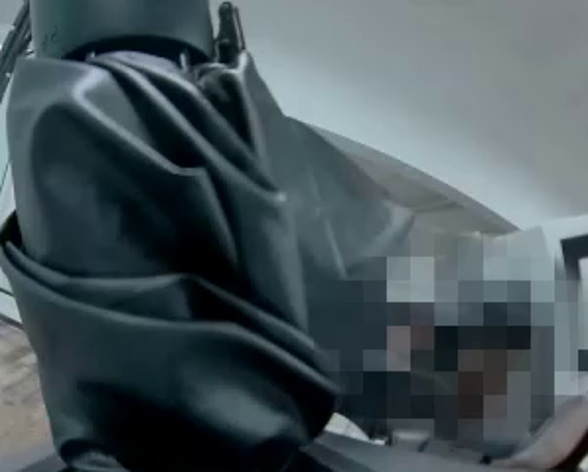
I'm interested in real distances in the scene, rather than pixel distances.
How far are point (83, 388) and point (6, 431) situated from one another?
1.643m

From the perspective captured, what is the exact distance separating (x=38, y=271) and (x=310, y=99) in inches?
99.18

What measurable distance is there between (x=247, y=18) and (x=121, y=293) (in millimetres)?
2861

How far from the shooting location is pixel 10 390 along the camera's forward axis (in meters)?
0.998

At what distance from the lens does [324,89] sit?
2355 millimetres

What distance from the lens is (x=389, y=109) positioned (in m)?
2.478

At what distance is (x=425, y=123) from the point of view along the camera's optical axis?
2.552m

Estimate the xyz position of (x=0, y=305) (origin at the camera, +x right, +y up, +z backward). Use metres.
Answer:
(-2.402, -0.524, -1.633)

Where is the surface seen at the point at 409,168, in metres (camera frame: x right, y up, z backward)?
(0.941, 0.543, -2.506)

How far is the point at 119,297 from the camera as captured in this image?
0.053 m

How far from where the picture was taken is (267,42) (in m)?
2.275

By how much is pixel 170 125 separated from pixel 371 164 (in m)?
2.505

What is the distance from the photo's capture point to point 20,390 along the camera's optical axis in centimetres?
104.7

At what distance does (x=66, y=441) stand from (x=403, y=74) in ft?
10.000

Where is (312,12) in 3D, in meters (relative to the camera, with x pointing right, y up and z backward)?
(0.272, 1.899, -2.388)

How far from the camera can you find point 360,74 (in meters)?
2.438

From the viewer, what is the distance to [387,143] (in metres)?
2.460
